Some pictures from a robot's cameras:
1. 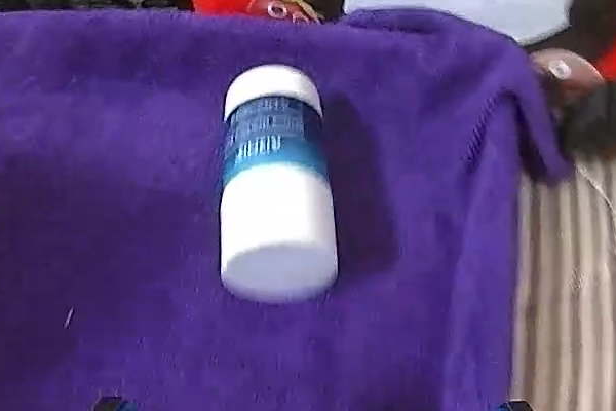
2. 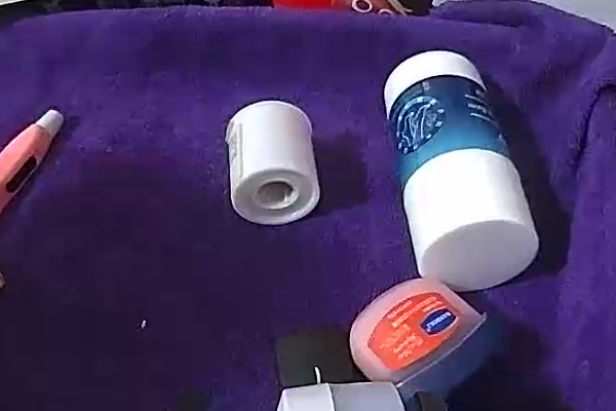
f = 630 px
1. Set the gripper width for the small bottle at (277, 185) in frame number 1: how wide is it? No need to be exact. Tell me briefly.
0.03 m, roughly.
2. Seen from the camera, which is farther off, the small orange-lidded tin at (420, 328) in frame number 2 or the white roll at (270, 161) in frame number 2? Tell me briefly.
Looks like the white roll.
